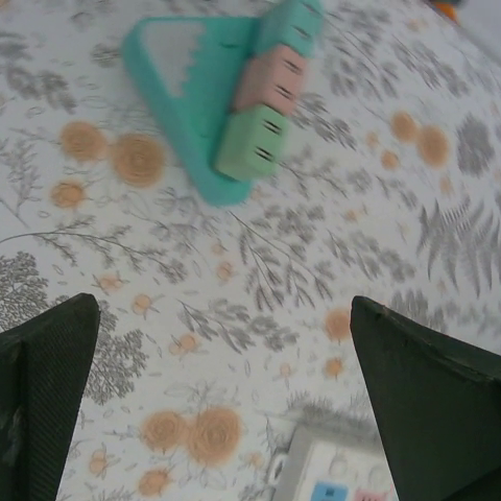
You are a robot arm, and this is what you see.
Measured at the fingertips, my distance to the white strip seen at (338, 475) is 26.0 cm.
Seen from the wrist camera, the teal socket strip seen at (173, 82) is offset from the fingertips by 3.4 cm to the left.
Looking down the gripper's axis, the fingertips are behind the teal socket strip seen at (173, 82) by 17.5 cm.
